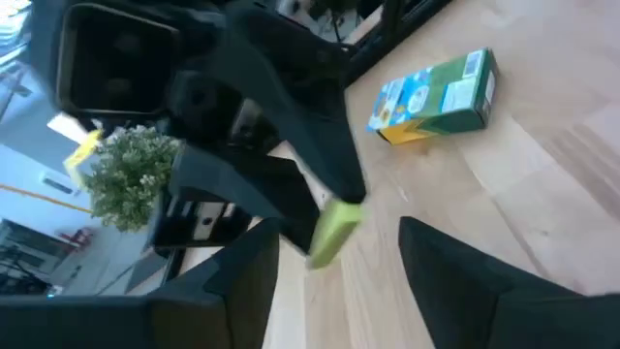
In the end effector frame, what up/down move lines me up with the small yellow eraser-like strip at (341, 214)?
1.2 cm up
